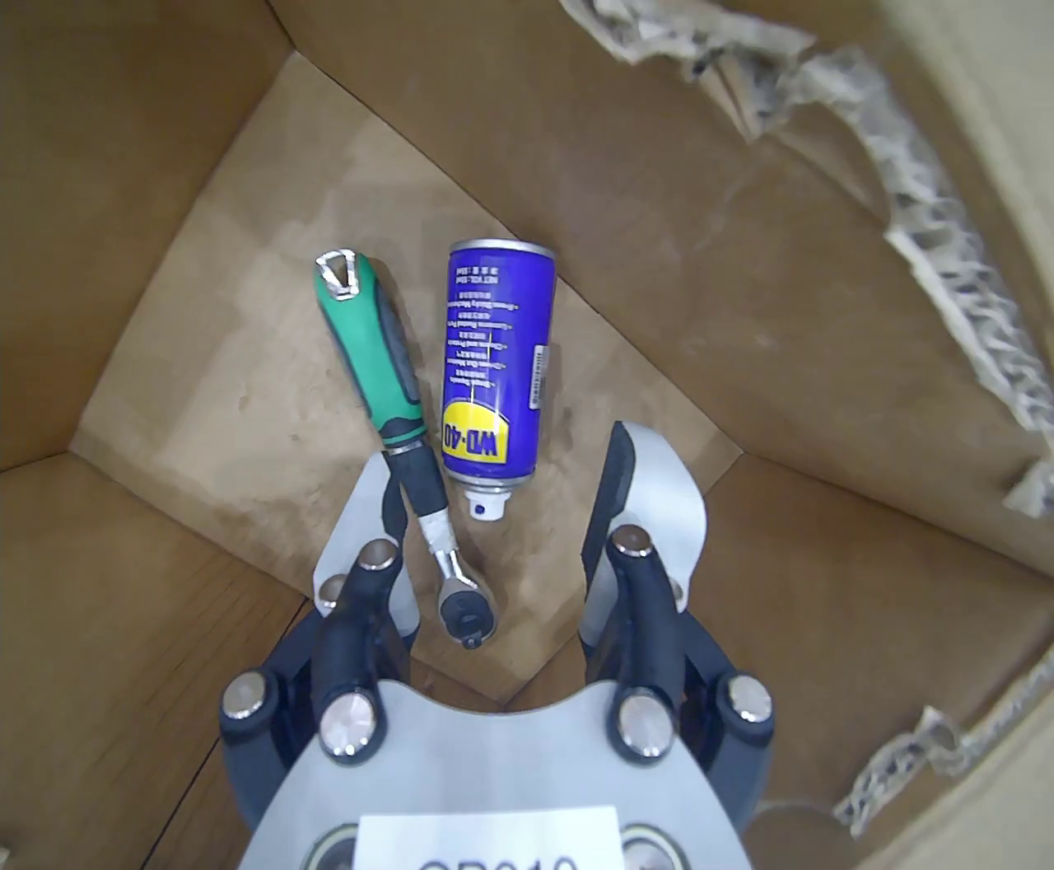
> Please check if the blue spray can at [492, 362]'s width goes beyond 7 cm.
No
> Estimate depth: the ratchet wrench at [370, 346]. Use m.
0.17 m or so.
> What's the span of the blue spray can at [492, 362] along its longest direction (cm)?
11 cm, roughly.
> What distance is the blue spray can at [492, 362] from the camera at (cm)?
The depth is 15 cm.
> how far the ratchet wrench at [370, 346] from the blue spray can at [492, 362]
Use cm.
Looks like 5 cm.
